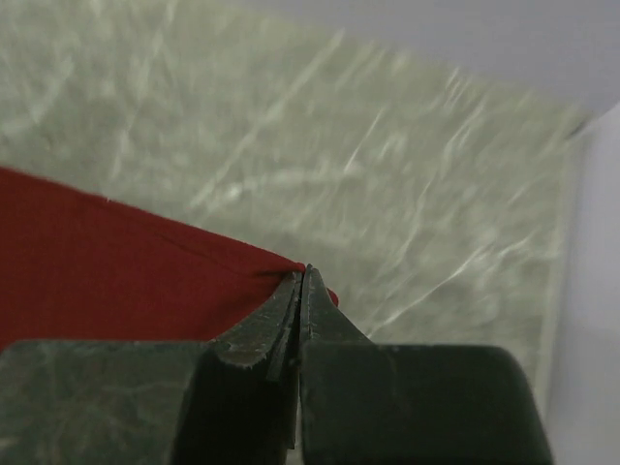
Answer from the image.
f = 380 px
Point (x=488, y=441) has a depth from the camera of 29 mm.
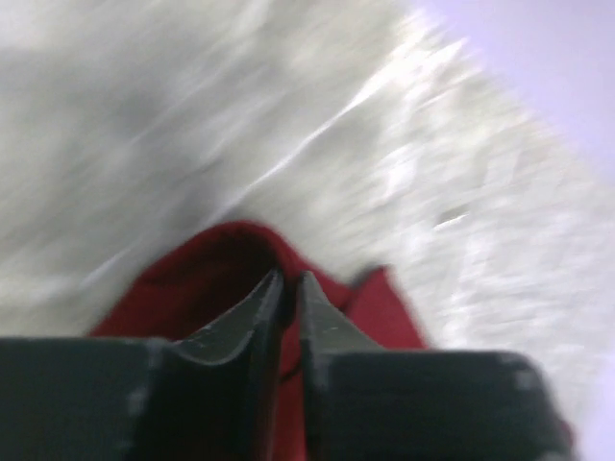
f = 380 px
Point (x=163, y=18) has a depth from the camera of 121 mm.
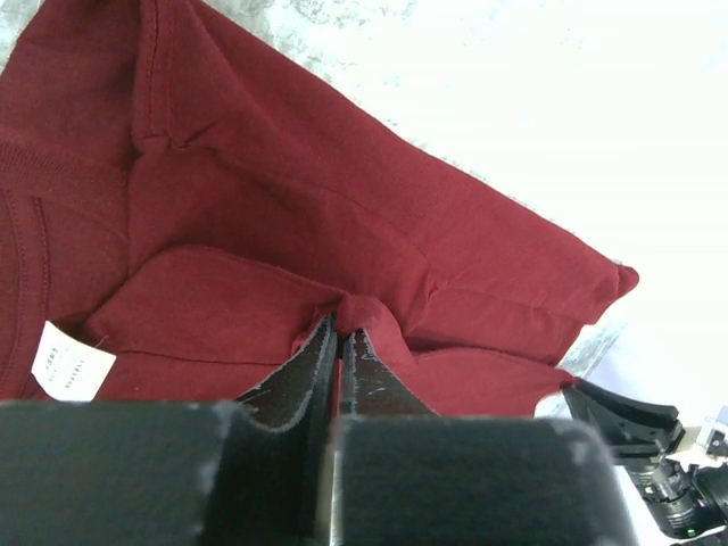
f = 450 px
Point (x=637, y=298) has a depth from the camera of 679 mm.
